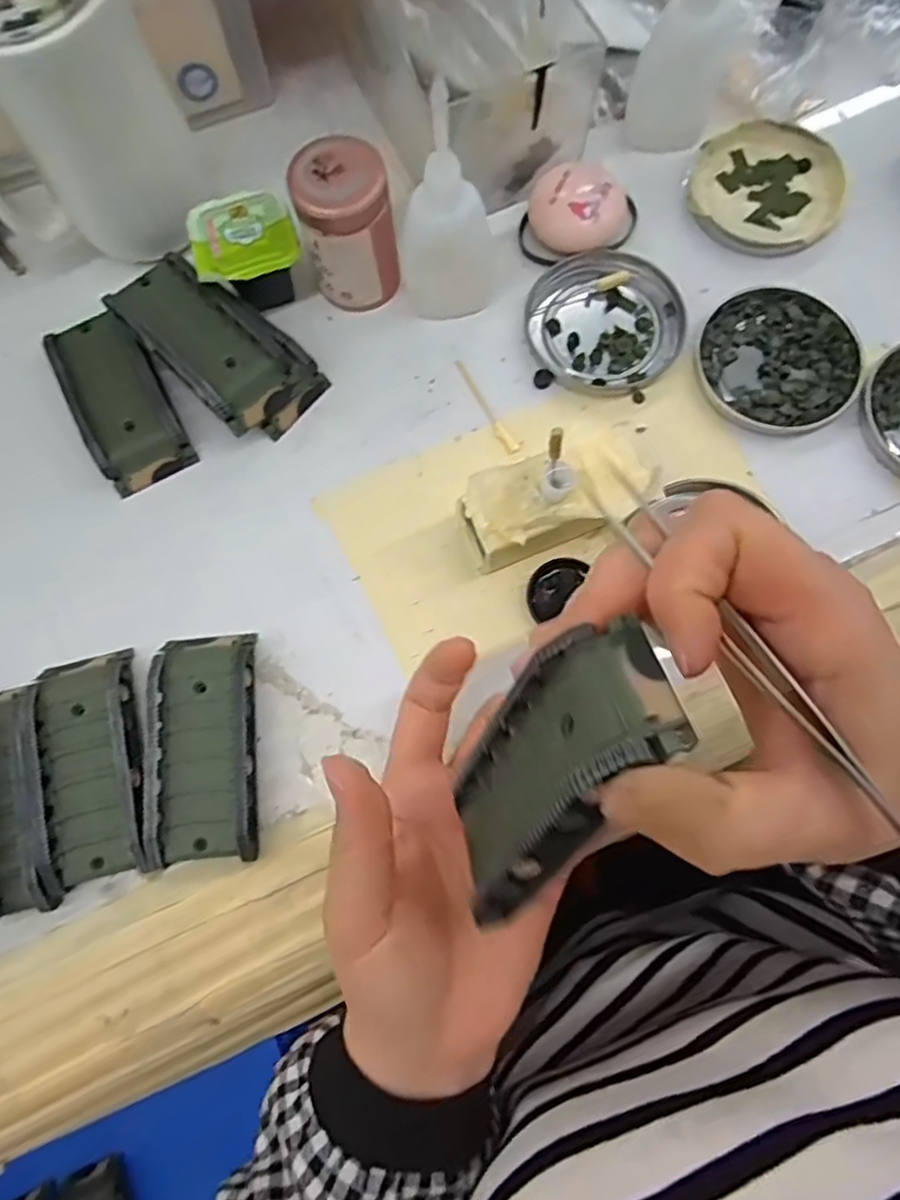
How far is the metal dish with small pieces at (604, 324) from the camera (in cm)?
33.7
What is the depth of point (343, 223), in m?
0.301
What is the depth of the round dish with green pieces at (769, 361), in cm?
32.7
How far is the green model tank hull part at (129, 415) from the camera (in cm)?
33.1
